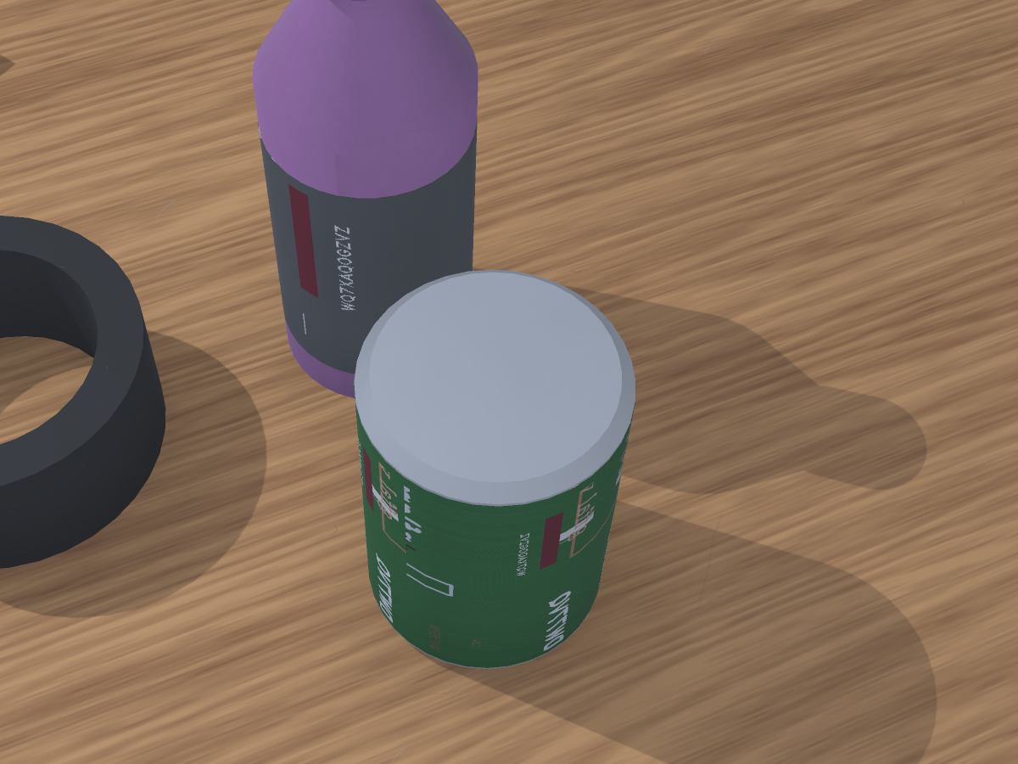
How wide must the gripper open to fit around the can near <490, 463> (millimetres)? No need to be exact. 71 millimetres
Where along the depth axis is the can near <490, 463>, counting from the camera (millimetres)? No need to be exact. 390 millimetres
